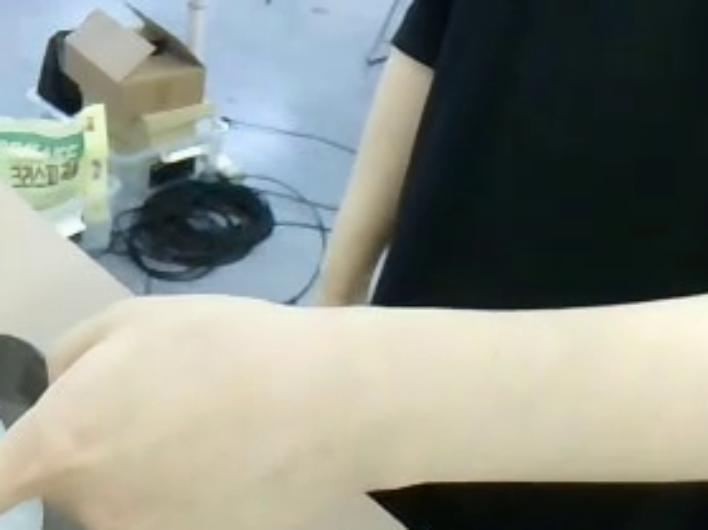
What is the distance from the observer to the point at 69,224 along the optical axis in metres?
1.926

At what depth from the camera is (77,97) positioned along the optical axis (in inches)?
85.79

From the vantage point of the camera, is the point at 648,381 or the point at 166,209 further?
the point at 166,209

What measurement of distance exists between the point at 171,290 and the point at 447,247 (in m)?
1.560

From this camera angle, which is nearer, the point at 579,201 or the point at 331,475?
the point at 331,475

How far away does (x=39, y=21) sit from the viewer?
3.314 metres

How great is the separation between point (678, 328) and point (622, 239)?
0.152 metres

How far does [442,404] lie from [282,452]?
49 mm

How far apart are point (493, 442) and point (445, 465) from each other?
16 millimetres

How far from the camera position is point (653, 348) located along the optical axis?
0.942ft

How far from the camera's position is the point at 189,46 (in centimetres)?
229.3

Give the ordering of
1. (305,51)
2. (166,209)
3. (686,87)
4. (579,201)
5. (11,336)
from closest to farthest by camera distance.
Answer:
(686,87), (579,201), (11,336), (166,209), (305,51)

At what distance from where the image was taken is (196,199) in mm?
2156

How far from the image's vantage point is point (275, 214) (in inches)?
90.25

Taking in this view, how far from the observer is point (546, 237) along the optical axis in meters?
0.467

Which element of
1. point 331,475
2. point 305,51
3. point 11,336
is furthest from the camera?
point 305,51

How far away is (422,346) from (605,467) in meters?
0.078

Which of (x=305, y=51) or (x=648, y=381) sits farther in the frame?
(x=305, y=51)

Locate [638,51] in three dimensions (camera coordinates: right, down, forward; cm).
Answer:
(13.2, -10.2, 41.0)

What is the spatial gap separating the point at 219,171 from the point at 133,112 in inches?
11.03

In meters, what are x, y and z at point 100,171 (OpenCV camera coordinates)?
(-0.529, -0.208, 1.898)

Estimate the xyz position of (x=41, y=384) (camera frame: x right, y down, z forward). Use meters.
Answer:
(-0.186, 0.068, 0.527)

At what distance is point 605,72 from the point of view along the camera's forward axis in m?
0.424
